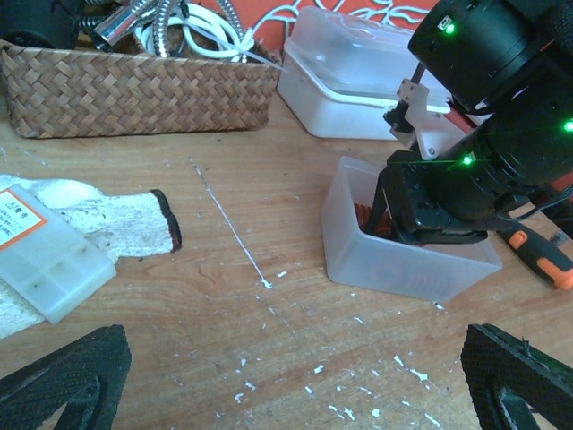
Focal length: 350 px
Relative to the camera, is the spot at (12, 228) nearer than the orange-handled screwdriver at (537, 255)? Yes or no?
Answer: yes
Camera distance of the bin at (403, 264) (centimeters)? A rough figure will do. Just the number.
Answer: 29
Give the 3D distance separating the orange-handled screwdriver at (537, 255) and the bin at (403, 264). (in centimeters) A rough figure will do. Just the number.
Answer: 26
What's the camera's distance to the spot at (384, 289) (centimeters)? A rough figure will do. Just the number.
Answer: 33
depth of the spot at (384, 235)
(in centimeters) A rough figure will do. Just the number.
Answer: 32
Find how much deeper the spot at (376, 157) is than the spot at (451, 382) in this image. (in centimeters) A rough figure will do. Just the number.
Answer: 24
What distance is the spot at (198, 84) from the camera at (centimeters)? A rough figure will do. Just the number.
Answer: 36
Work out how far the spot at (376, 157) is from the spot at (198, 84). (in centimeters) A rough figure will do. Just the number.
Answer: 28
